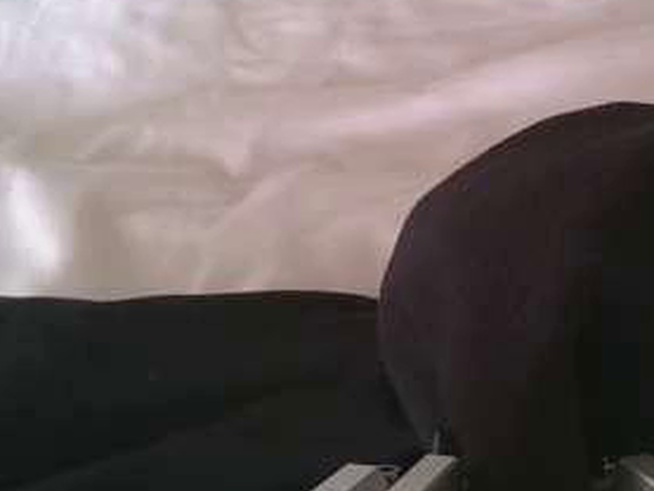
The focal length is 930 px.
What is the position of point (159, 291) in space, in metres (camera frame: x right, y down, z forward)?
(-0.072, 0.020, 0.421)

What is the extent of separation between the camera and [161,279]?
42.5cm

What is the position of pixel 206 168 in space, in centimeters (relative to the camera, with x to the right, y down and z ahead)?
(-5.9, -3.9, 48.1)

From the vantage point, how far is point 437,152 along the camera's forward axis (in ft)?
1.456

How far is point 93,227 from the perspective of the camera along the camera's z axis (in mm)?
464

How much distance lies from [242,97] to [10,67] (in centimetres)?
16.7

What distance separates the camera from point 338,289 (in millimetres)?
392

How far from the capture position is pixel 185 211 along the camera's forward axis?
0.457 meters

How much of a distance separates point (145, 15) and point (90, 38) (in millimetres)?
35

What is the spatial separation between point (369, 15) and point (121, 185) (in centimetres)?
16.8

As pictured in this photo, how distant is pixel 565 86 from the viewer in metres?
0.448

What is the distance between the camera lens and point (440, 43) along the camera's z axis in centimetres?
50.0

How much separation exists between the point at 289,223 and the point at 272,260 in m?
0.025

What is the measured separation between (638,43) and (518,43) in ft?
0.212

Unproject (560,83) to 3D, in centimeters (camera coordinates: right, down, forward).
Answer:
(11.6, -8.1, 44.9)

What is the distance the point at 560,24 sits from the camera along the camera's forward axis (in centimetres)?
48.2

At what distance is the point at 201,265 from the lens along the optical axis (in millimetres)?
426

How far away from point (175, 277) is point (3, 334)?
72mm
